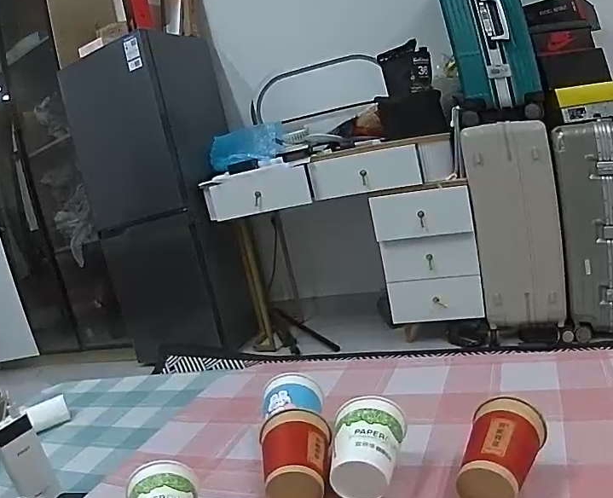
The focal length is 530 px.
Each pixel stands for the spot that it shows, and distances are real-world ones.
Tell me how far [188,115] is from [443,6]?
114.5 cm

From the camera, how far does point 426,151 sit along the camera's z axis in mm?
1788

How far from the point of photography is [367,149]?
6.039ft

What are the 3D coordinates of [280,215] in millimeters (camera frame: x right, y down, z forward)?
(-123, -161, 2483)

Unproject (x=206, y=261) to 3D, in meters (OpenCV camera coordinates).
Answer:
(-0.412, 0.046, 2.157)

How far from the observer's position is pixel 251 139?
7.237 ft

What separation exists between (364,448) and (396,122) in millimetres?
1563

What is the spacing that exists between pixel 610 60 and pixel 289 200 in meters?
1.496

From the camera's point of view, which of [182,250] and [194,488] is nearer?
[194,488]

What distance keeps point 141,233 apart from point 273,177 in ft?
2.174

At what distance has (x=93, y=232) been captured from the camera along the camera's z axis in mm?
2446

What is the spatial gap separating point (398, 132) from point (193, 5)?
52.18 inches

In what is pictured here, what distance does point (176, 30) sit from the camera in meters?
2.371

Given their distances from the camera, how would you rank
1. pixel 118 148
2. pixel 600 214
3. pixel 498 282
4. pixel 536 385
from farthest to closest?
1. pixel 118 148
2. pixel 498 282
3. pixel 600 214
4. pixel 536 385

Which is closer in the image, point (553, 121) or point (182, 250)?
point (553, 121)

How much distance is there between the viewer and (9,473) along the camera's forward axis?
63.0cm

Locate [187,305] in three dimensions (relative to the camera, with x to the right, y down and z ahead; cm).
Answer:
(-51.5, 23.7, 221.5)

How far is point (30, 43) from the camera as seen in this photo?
2.313 m

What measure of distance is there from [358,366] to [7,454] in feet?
1.776

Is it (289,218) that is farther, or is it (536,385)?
(289,218)

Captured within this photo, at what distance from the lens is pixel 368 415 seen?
0.468 metres

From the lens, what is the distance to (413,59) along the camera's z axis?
5.685 feet

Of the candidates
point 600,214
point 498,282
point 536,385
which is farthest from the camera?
point 498,282
